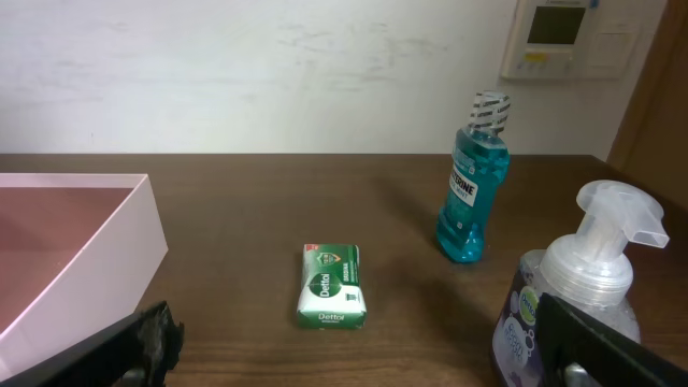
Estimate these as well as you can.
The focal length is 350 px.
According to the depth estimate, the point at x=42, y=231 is 35 centimeters from the camera.
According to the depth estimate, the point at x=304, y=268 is 32 centimeters from the camera.
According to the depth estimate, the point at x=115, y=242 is 26 centimeters from the camera.
